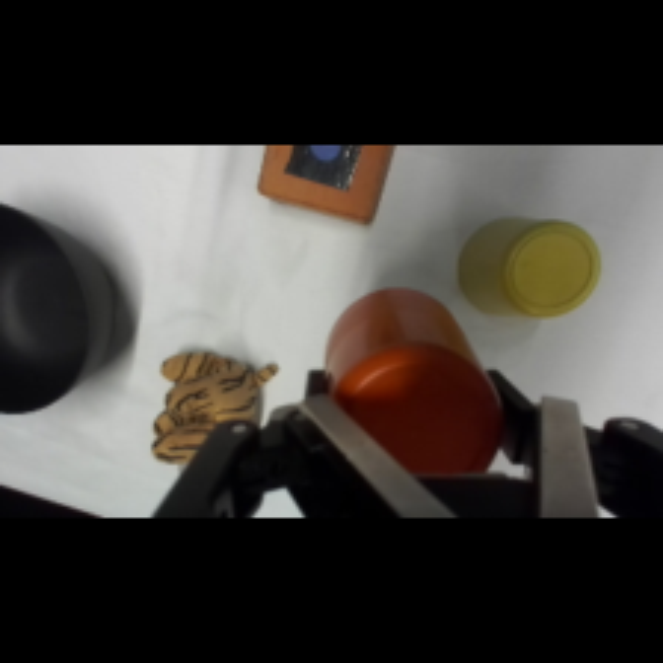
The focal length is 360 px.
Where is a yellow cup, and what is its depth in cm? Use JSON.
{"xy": [531, 267], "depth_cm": 20.3}
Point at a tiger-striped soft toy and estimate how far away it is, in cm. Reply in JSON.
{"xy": [208, 392], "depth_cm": 27.5}
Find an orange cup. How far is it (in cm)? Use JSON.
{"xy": [398, 362], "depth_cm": 11.9}
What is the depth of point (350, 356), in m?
0.130
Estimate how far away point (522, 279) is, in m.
0.205
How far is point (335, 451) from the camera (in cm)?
9.1
